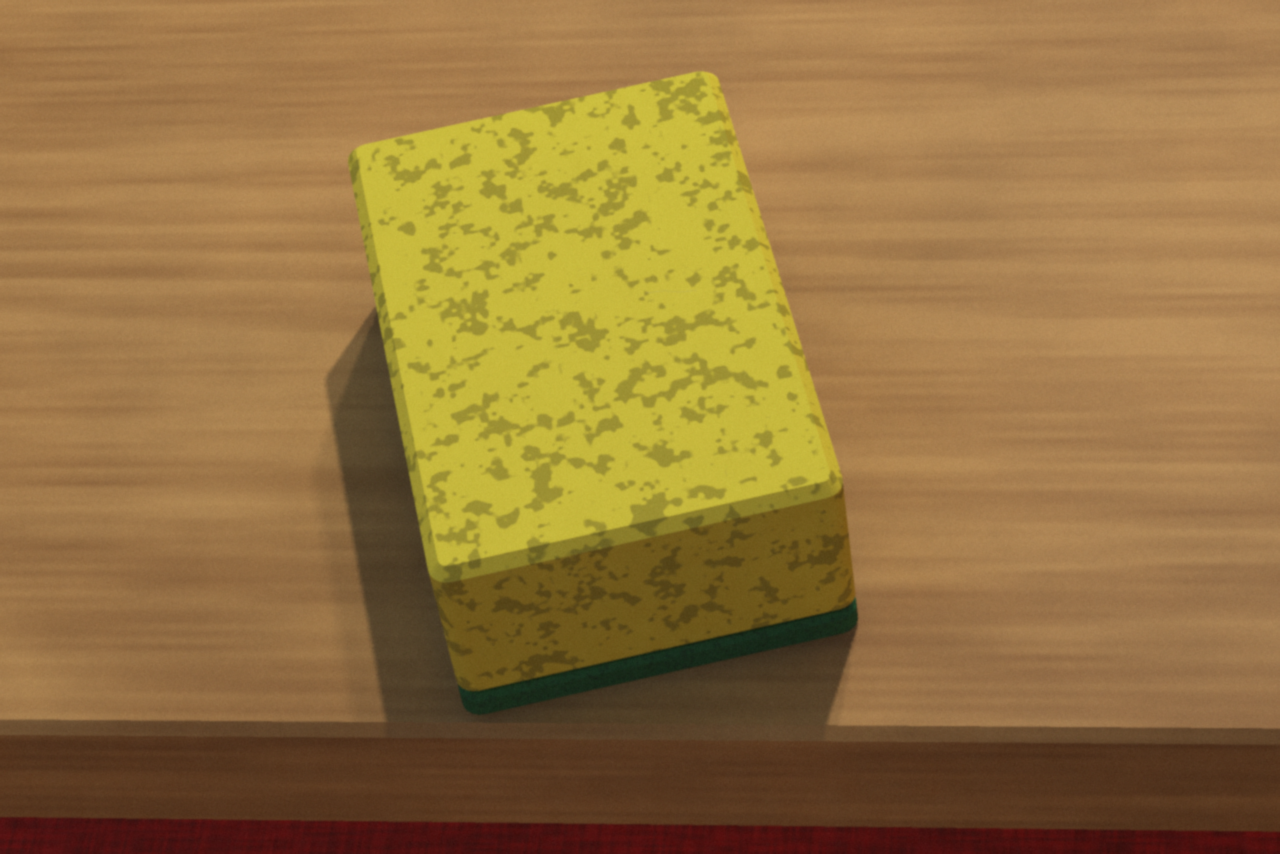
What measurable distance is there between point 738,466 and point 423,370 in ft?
0.205

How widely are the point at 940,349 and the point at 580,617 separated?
103 mm

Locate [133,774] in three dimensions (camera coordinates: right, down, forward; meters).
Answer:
(-0.092, 0.063, 0.637)

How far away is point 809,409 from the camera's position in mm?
604

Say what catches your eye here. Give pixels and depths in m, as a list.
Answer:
- sponge (601, 394): 0.612 m

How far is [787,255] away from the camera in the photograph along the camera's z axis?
686 mm

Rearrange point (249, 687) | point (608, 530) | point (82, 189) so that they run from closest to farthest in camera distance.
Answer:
1. point (608, 530)
2. point (249, 687)
3. point (82, 189)

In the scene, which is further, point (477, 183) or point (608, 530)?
point (477, 183)

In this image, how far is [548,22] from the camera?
740mm

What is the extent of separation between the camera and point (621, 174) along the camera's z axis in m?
0.649

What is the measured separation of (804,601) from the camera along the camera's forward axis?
0.612 m

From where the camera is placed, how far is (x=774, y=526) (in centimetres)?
59.6

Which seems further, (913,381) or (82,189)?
(82,189)

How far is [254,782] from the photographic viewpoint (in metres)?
0.636

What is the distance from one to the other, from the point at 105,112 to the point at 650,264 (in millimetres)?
160

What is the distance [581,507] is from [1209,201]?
160mm

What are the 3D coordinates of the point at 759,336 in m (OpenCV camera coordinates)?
(0.021, -0.016, 0.617)

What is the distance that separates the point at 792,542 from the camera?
1.968 ft
